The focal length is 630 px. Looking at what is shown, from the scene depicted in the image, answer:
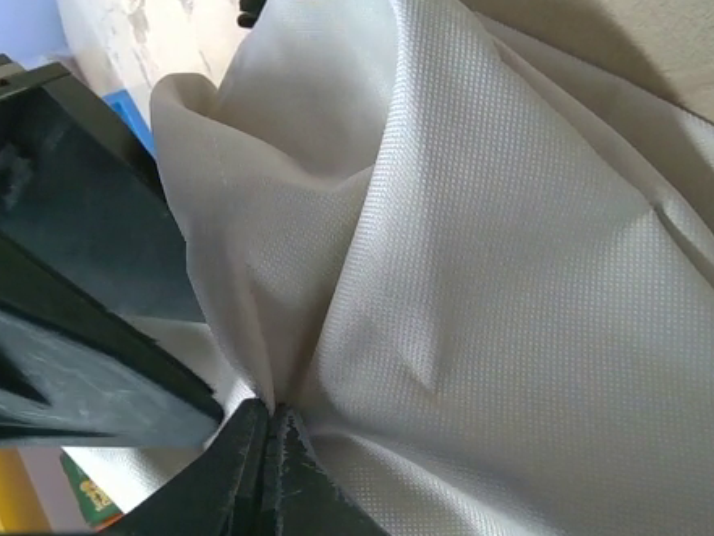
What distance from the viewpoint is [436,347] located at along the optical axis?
145mm

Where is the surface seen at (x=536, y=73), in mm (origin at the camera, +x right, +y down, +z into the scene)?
(47, -51, 174)

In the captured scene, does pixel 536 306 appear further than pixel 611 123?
No

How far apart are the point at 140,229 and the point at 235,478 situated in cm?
9.1

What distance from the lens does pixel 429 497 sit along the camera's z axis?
0.14 metres

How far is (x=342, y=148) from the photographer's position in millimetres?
179

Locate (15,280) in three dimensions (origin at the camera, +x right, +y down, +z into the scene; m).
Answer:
(-0.061, 0.002, 0.108)

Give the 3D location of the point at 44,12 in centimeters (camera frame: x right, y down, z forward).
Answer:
(-42.3, -34.6, 84.1)

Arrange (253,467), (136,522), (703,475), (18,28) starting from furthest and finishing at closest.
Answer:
1. (18,28)
2. (703,475)
3. (253,467)
4. (136,522)

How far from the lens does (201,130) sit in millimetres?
167

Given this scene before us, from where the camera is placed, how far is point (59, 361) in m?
0.12

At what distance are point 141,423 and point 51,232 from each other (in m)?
0.07

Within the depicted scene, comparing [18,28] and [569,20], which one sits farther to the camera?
[18,28]

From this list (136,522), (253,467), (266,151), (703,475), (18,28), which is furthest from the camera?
(18,28)

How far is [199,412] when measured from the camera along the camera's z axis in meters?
0.12

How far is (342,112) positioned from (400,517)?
10.8 centimetres

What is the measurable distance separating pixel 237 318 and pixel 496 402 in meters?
0.06

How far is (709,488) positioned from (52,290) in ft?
0.45

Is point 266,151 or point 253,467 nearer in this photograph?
point 253,467

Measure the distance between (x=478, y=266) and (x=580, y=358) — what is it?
3.1 centimetres

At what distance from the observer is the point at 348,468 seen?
143mm

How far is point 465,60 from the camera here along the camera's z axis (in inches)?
5.88

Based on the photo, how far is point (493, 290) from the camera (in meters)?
0.15
